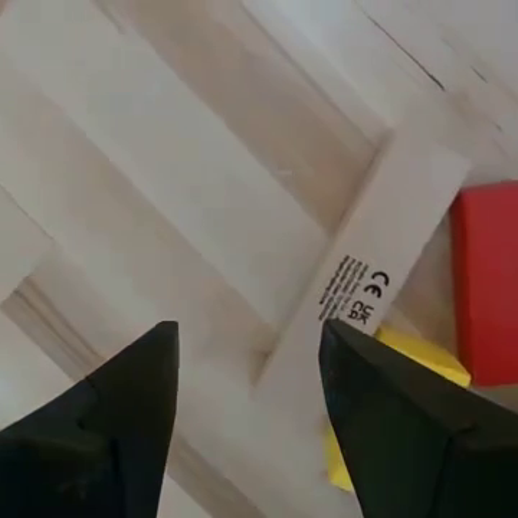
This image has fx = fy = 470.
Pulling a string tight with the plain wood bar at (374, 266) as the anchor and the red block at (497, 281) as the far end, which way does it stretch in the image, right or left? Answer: right
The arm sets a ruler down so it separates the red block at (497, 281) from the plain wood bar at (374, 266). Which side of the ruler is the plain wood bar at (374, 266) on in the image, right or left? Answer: left
